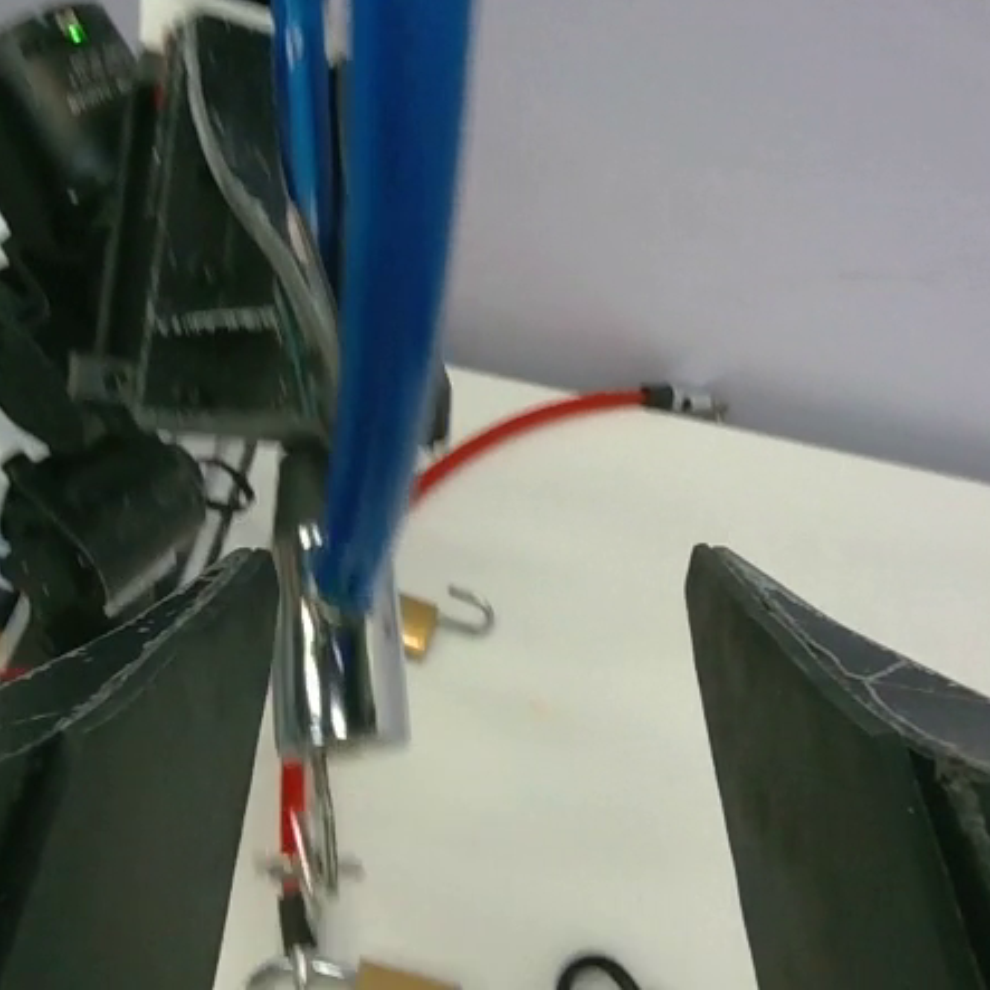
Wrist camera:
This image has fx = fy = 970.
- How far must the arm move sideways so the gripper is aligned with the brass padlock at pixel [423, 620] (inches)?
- From here, 1.6 inches to the left.
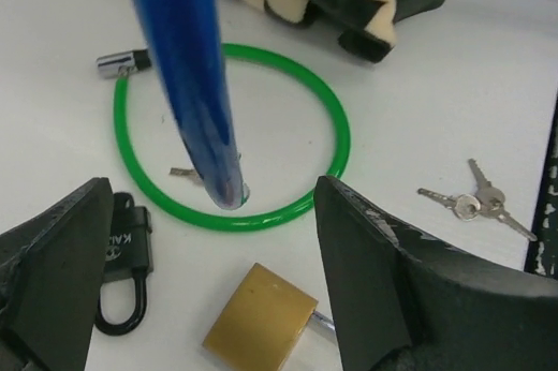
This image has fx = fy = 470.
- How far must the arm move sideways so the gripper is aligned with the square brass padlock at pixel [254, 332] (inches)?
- From here, 1.0 inches to the right.
